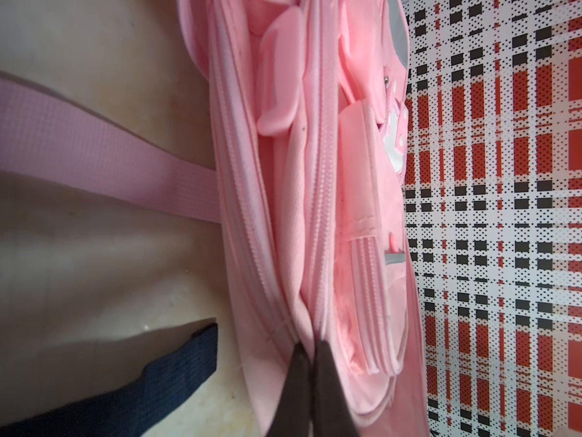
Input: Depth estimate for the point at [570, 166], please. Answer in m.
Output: About 0.405 m from the camera.
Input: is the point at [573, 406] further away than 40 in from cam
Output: No
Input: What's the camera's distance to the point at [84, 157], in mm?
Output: I'd say 91 mm.
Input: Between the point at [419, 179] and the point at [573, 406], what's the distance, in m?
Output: That's roughly 0.503 m.
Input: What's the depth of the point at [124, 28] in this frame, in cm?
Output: That's 10.1 cm.
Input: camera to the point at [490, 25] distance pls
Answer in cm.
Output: 44.8 cm.
